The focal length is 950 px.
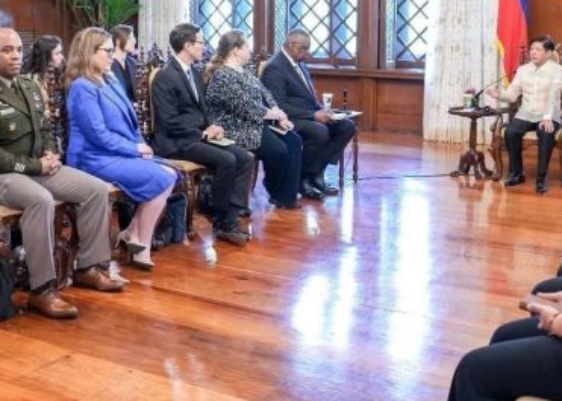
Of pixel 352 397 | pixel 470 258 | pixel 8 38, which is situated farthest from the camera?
pixel 470 258

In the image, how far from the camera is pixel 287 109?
19.6 feet

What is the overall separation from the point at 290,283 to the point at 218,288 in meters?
0.31

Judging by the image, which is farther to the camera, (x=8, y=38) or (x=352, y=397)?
(x=8, y=38)

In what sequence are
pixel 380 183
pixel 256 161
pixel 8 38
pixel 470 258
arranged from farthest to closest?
pixel 380 183, pixel 256 161, pixel 470 258, pixel 8 38

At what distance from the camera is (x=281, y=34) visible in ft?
31.8

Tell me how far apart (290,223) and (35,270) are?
1916 mm

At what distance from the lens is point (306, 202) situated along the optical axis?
5.86 metres

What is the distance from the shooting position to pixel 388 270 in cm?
432

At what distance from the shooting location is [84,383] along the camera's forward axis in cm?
300

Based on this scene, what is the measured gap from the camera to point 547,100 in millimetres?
6431

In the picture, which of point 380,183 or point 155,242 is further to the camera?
point 380,183

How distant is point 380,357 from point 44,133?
1.74 m

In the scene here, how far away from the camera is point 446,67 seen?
27.9 ft

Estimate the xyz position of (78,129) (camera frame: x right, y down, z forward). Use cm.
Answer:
(-91, -32, 425)

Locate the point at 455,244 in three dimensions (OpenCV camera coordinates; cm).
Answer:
(88, 22, 479)

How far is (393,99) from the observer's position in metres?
9.21

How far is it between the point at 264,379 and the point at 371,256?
162 centimetres

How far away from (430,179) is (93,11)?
4.85 m

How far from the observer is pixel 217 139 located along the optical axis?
16.4ft

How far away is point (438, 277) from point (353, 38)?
18.3 feet

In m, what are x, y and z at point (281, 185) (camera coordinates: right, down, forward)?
(0.00, -0.09, 5.62)
